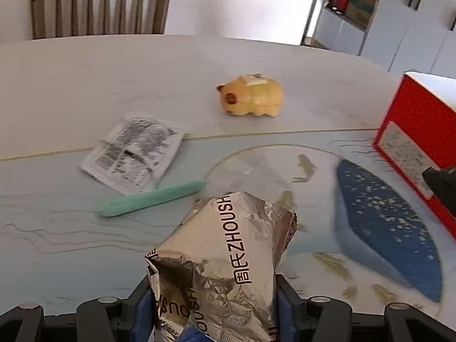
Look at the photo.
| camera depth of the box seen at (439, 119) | 327mm. |
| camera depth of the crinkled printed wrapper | 127mm. |
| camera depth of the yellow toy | 385mm. |
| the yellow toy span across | 43mm. |
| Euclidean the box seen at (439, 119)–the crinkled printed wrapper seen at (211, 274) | 332mm. |
